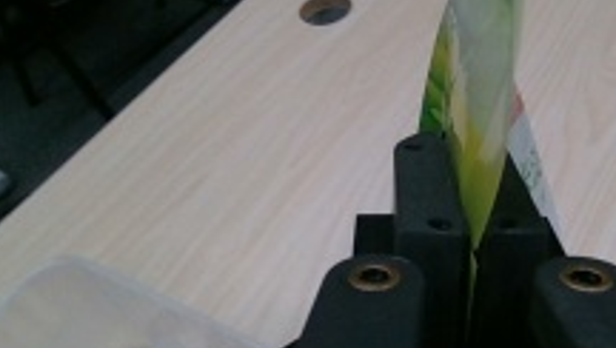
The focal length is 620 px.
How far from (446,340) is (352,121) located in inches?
15.98

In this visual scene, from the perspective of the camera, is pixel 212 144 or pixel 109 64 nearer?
pixel 212 144

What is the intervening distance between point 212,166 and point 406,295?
426 millimetres

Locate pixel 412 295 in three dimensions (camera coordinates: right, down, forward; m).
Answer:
(0.012, 0.014, 0.072)

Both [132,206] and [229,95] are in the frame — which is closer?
[132,206]

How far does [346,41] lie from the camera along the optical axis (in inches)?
21.67

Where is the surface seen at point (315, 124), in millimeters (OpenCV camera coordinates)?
(7, -39, 494)

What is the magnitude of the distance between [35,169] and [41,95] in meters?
0.257

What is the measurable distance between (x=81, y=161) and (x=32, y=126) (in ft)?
3.972

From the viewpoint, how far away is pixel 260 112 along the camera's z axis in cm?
51.7

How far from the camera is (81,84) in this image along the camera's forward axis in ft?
4.204

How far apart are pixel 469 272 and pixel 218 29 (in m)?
0.546

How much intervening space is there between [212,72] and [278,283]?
23.0 cm

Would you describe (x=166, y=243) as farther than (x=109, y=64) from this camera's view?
No

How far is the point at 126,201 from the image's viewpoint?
0.488 meters

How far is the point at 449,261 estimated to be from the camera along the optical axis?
8.4 cm

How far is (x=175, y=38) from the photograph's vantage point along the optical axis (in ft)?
5.723

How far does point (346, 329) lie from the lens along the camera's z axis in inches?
2.63

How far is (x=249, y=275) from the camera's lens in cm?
42.0

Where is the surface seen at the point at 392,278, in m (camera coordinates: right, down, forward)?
(0.011, 0.013, 0.076)

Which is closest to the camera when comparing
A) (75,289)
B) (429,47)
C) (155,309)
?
(155,309)

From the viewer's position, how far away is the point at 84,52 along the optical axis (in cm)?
179.5

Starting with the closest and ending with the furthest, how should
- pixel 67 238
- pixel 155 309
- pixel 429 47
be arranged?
pixel 155 309
pixel 67 238
pixel 429 47
